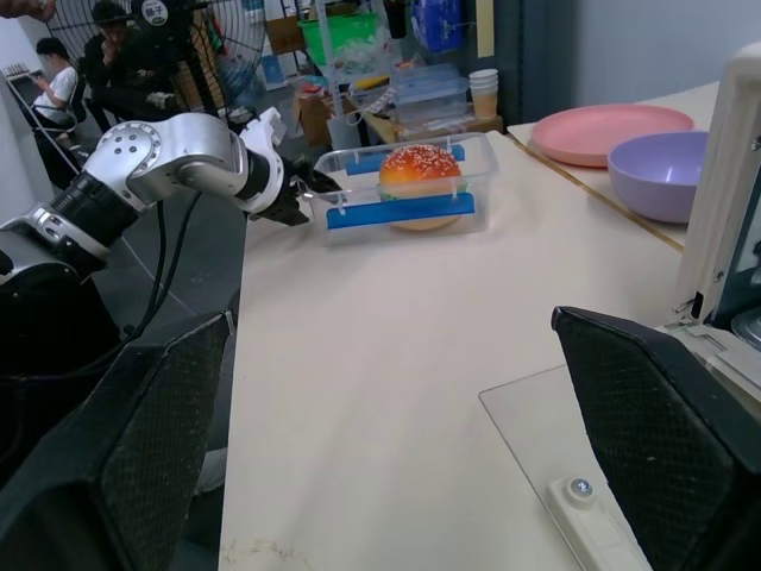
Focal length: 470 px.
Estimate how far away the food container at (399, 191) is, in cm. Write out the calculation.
True span ≈ 17.7 cm
Opposite edges: (310, 204), (488, 180)
Span in the image = √((488 - 310)² + (204 - 180)²) = 180 px
Depth = focal length · true span / span in the image = 470 · 17.7 / 180 = 46.2 cm
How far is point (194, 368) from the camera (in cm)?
8.0
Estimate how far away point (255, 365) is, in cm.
37.0
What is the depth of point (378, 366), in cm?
34.5
